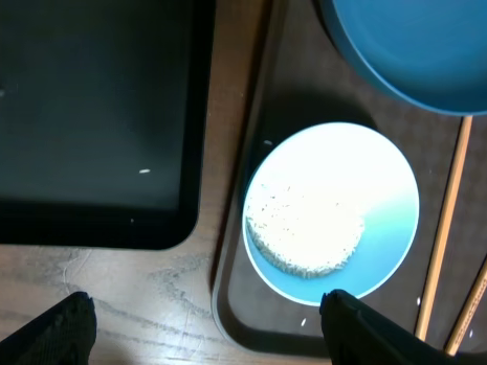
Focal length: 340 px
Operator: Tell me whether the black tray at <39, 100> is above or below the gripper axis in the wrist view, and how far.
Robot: Should be 2.6 cm up.
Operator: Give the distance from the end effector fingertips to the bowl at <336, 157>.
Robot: It measures 18.0 cm.
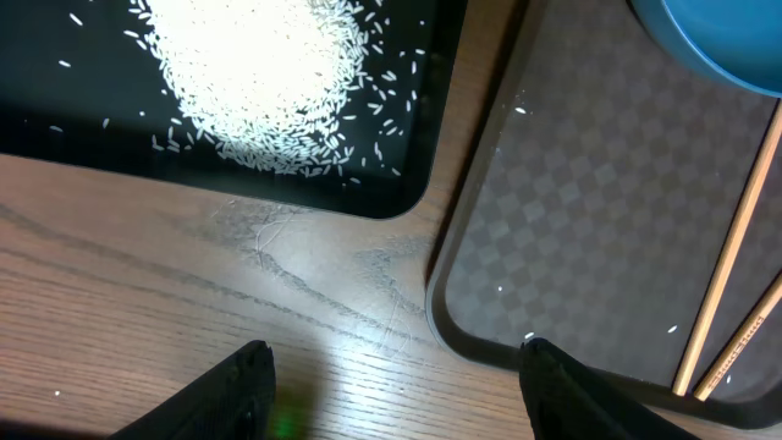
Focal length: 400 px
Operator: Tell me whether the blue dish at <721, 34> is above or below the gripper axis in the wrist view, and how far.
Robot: Should be 6.9 cm up.
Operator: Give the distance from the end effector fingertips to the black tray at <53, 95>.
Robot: It measures 24.6 cm.
